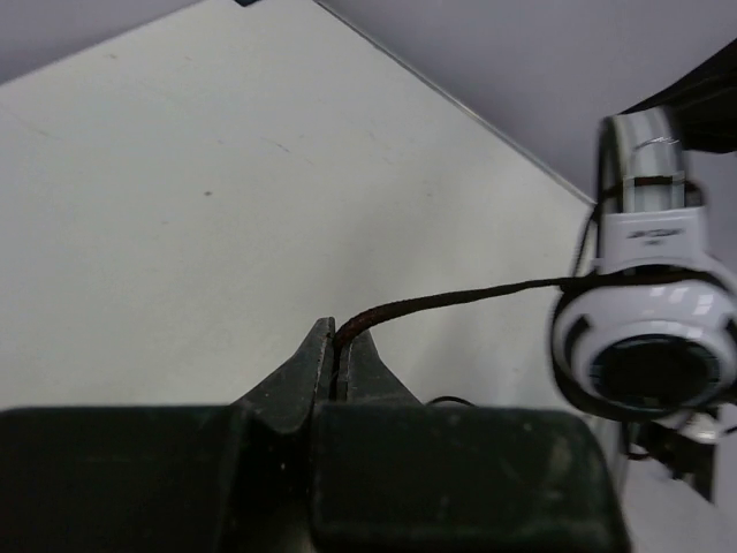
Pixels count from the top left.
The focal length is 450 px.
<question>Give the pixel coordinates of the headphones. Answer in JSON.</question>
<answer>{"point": [651, 288]}</answer>
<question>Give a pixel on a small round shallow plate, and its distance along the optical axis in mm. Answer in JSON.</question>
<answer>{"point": null, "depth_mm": null}</answer>
